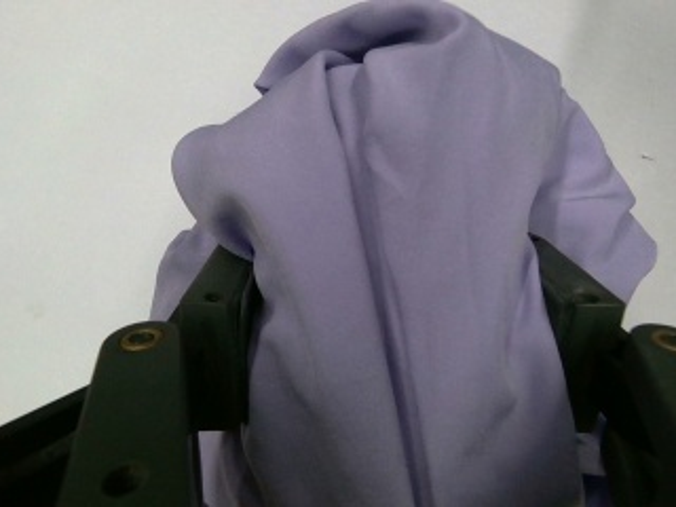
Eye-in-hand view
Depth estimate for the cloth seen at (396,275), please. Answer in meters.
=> 0.076
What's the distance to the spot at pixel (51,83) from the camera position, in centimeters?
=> 24.0
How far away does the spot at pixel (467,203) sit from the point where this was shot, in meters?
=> 0.080
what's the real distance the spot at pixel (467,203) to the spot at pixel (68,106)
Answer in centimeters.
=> 23.1
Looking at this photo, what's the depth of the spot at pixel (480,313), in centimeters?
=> 7.6
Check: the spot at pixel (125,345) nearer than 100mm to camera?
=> Yes.
